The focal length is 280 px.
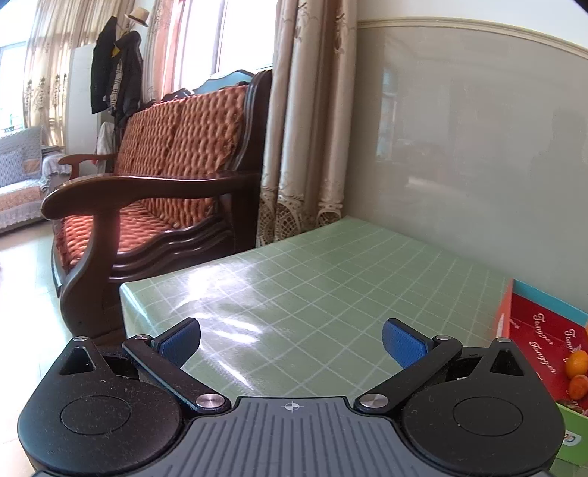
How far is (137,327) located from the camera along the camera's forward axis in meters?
0.269

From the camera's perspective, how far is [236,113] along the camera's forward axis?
0.752 metres

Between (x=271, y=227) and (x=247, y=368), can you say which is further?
(x=271, y=227)

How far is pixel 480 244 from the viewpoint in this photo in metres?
0.508

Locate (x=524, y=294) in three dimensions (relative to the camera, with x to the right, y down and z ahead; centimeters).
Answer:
(33.7, 7.7, 29.7)

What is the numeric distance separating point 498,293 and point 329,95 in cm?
56.2

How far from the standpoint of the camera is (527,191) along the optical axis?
1.352 ft

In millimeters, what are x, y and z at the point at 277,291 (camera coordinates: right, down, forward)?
(-20, 65, 341)

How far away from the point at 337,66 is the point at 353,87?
0.065m

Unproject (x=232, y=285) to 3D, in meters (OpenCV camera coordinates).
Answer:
(-0.077, 0.058, 0.340)

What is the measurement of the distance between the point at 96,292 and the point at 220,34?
130.4cm

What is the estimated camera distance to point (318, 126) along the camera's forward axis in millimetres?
635

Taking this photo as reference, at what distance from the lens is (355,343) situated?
265 millimetres

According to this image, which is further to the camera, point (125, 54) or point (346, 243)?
point (125, 54)

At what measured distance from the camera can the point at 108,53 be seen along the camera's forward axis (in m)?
1.414

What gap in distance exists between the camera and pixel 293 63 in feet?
1.847

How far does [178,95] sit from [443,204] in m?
1.206

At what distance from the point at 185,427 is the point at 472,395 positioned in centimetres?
7.2

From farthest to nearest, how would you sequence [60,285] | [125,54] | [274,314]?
1. [125,54]
2. [60,285]
3. [274,314]

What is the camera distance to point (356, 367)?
9.16 inches

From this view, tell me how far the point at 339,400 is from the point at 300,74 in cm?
65.4

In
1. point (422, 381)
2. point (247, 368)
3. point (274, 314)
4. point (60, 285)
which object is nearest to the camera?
point (422, 381)

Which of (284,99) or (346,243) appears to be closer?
(346,243)
